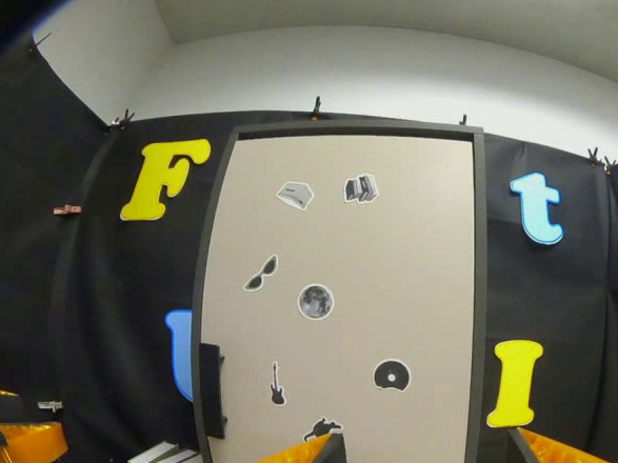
> The spot at [490, 428] — depth (centimeters)? Round it. Spell it out.
Eighty-seven centimetres.
> Depth to the spot at [337, 187], please. Give it in centimeters. Round it. Spell it out.
Forty-five centimetres.
> Depth-wise, the spot at [592, 386] or the spot at [458, 299]: which comes first?
The spot at [458, 299].
> which of the spot at [385, 166] and the spot at [511, 95] does the camera see from farther away
The spot at [511, 95].
> How far off is the spot at [184, 343] from whoever took this picture (centimeters)? Round it. Spell it out.
Eighty-four centimetres.
> Let me check the distance from the spot at [385, 166] to the spot at [458, 299]. Give it in centimeters. Round it. Spell it out.
Twenty-two centimetres.
